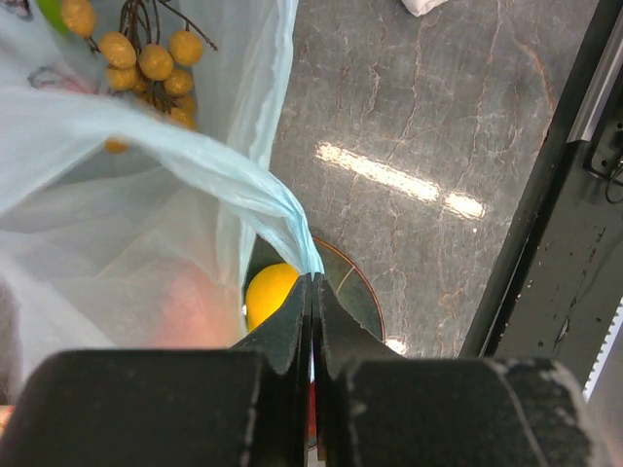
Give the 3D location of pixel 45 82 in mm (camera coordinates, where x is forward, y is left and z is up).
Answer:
(280, 202, 113)

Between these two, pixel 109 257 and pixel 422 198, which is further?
pixel 422 198

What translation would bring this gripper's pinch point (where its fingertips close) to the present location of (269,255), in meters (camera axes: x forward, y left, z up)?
(0.183, 0.040, 0.001)

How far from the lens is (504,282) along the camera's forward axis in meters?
0.394

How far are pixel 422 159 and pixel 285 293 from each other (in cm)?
18.7

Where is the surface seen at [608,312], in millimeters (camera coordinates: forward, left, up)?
(404, -312, -84)

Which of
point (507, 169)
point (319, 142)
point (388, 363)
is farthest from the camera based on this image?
point (507, 169)

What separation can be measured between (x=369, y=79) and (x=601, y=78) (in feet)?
0.780

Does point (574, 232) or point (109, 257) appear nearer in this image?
point (109, 257)

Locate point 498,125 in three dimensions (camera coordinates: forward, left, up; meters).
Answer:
(0.370, -0.177, 0.106)

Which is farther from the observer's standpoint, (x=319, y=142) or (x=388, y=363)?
(x=319, y=142)

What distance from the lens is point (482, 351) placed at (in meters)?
0.403

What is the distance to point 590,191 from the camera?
1.271 feet

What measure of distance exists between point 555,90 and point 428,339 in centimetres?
27.7

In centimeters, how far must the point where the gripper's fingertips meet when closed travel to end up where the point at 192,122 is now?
20.8

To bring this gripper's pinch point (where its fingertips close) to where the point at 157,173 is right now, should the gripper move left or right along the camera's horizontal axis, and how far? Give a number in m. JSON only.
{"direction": "left", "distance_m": 0.133}

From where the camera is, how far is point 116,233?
317 mm

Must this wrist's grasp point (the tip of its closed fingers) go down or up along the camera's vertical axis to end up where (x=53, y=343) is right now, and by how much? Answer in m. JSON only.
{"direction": "down", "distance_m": 0.071}

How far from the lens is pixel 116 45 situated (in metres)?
0.241

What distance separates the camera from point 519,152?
14.80 inches

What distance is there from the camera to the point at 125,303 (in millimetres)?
319

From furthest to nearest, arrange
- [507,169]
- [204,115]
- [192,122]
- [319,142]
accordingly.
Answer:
[507,169], [319,142], [204,115], [192,122]

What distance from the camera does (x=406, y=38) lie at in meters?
0.349

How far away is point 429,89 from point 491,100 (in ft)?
0.208

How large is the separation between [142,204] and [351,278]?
0.192 m

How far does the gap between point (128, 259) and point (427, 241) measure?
0.894 feet

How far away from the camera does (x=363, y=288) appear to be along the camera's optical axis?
350mm
